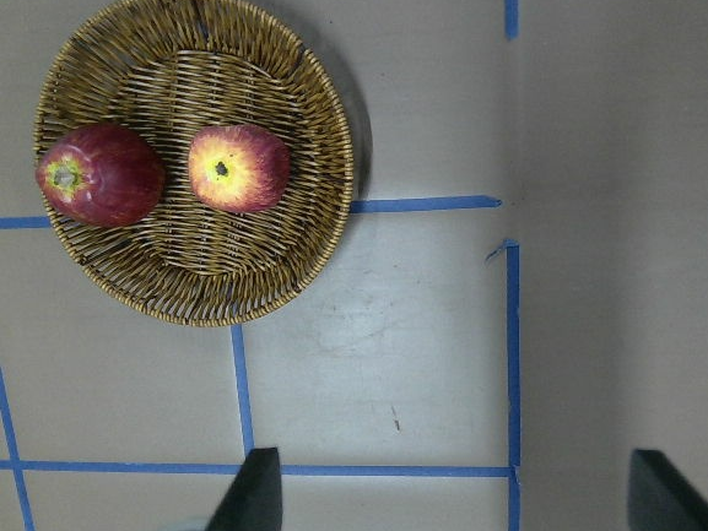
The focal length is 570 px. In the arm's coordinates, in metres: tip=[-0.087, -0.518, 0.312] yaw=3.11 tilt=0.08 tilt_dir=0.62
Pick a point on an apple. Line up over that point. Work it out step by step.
Apple: pixel (238, 162)
Going straight down, the gripper lands at: (450, 227)
Gap right in the picture ≈ -0.146 m
Gap up in the picture ≈ 0.057 m
Picture right, in the arm's axes = (cos(yaw), sin(yaw)) = (cos(3.11), sin(3.11)) = (-1.000, 0.032)
Picture up, in the arm's axes = (-sin(yaw), cos(yaw)) = (-0.032, -1.000)
Move = gap right × picture right + gap up × picture up = -0.146 × (-1.000, 0.032) + 0.057 × (-0.032, -1.000) = (0.144, -0.062) m
New position = tip + move = (-0.087, -0.518) + (0.144, -0.062) = (0.057, -0.580) m
Distance to move = √(0.144² + (-0.062)²) = 0.157 m
Already lined up (within 0.02 m)? 0.157 ≥ 0.02, so no
